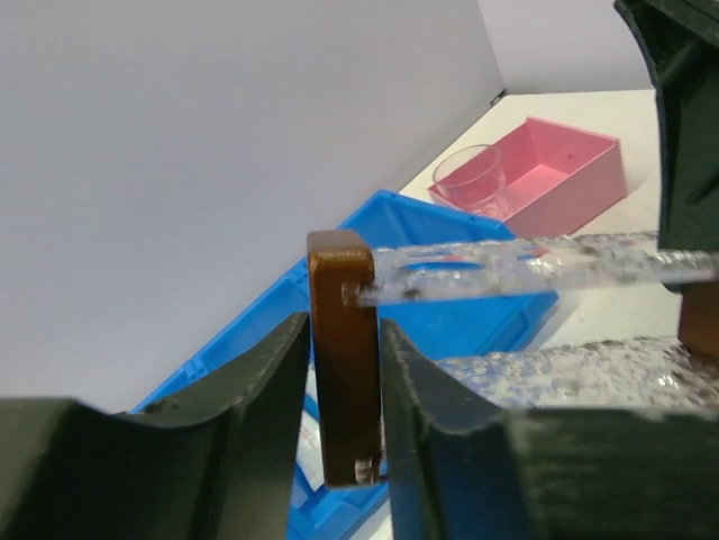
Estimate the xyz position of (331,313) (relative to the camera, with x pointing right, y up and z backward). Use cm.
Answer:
(-0.7, -1.1, -12.9)

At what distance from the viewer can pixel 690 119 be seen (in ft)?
0.556

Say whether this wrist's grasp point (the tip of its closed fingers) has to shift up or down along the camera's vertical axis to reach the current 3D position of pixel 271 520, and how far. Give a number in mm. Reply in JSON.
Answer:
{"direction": "down", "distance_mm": 34}

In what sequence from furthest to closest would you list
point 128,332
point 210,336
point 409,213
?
point 210,336 > point 128,332 > point 409,213

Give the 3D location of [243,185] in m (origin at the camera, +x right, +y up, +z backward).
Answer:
(-0.170, 0.134, -0.659)

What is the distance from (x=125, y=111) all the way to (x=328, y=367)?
555 millimetres

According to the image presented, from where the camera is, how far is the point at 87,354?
62.0 cm

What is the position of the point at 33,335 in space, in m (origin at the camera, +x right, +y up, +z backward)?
(-0.428, -0.080, -0.576)

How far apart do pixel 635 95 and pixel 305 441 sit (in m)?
0.645

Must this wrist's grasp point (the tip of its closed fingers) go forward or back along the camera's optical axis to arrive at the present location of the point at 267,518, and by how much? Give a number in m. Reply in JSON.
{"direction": "back", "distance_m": 0.060}

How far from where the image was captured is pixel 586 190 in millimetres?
473

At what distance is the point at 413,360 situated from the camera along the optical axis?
0.102 meters

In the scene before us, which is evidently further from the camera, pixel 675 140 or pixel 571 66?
pixel 571 66

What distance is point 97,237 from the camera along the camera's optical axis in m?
0.580

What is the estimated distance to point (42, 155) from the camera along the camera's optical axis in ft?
1.706

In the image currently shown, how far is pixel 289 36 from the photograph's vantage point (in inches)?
24.57

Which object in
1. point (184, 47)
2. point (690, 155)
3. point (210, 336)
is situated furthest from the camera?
point (210, 336)

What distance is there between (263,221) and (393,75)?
12.78 inches

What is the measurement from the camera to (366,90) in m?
0.715

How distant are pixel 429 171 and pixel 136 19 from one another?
0.473m

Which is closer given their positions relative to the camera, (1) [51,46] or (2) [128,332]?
(1) [51,46]

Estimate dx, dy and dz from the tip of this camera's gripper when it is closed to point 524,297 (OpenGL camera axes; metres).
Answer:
(0.155, -0.003, -0.247)

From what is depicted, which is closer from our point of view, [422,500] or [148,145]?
[422,500]

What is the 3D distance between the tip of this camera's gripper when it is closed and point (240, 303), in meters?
0.600

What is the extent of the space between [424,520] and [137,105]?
0.622m

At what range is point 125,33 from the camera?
52.4 cm

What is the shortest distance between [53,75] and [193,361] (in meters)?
0.366
